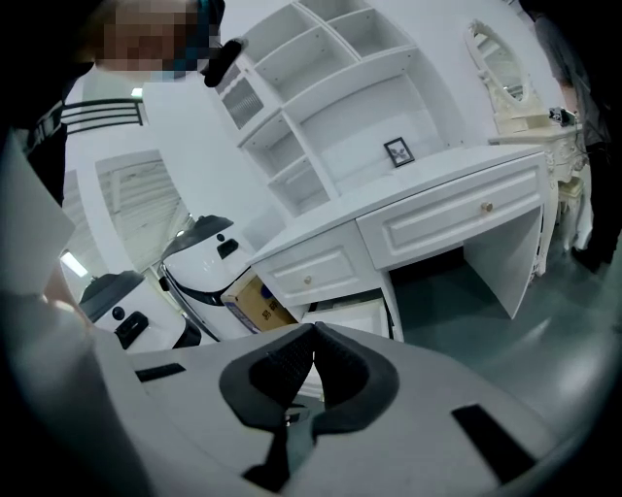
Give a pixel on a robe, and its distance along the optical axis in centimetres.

no robe in view

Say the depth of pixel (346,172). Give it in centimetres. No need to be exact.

82 cm

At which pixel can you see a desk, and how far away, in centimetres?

(438,210), 26 cm

